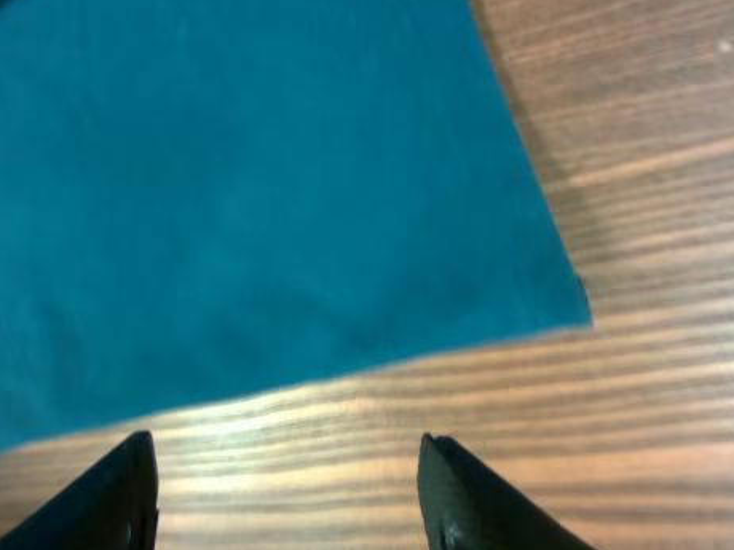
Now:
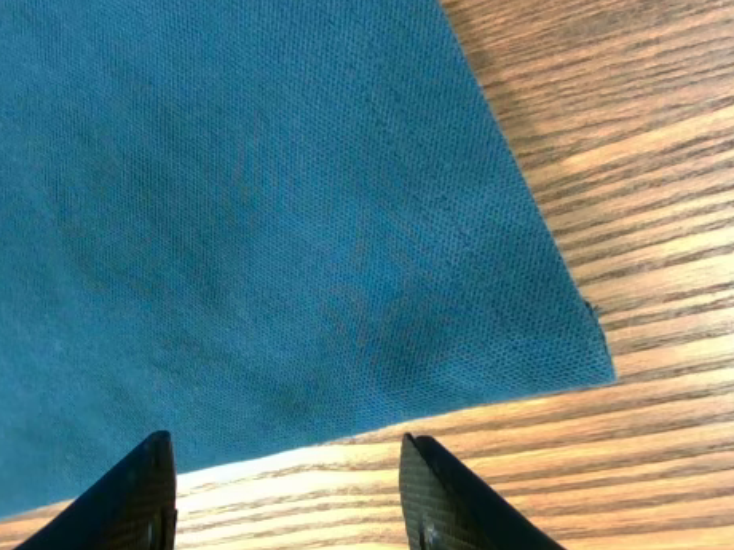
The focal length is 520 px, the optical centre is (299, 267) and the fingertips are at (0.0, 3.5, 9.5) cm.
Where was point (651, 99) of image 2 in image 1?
[628, 142]
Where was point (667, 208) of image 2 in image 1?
[636, 215]
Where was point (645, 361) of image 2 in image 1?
[617, 322]
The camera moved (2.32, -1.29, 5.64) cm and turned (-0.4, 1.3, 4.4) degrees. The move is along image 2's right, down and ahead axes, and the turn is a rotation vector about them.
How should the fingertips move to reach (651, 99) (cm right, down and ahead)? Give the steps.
Same point in image 1: (628, 142)
Lens distortion: small
Corrected for the turn = (628, 142) rotated by (0.4, -1.3, -4.4) degrees = (602, 116)
Shift in x = 602 - 651 = -49 px
Pixels from centre = 602 - 299 = 303 px
Depth = (focal length * move right - pixels from centre * move ahead) / shift = (520 * 2.32 - 303 * 5.64) / (-49) = (1206.4 - 1708.92) / (-49) = -502.52 / (-49) = 10.3 cm
Right of the camera = (x - centre x) * depth / focal length = (651 - 299) * 10.3 / 520 = 7.0 cm
Down from the camera = (y - centre y) * depth / focal length = (99 - 267) * 10.3 / 520 = -3.3 cm
Offset = (right, down, depth) - fingertips = (7.0, -3.3, 10.3) - (0.0, 3.5, 9.5) = (7.0, -6.8, 0.8) cm
Between the fingers? no
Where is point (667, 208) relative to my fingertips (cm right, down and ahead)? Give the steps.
Same point in image 1: (636, 215)
Lens distortion: small
Corrected for the turn = (636, 215) rotated by (0.4, -1.3, -4.4) degrees = (615, 187)
Shift in x = 615 - 667 = -52 px
Pixels from centre = 615 - 299 = 316 px
Depth = (focal length * move right - pixels from centre * move ahead) / shift = (520 * 2.32 - 316 * 5.64) / (-52) = (1206.4 - 1782.24) / (-52) = -575.84 / (-52) = 11.1 cm
Right of the camera = (x - centre x) * depth / focal length = (667 - 299) * 11.1 / 520 = 7.9 cm
Down from the camera = (y - centre y) * depth / focal length = (208 - 267) * 11.1 / 520 = -1.3 cm
Offset = (right, down, depth) - fingertips = (7.9, -1.3, 11.1) - (0.0, 3.5, 9.5) = (7.9, -4.8, 1.6) cm
Between the fingers? no
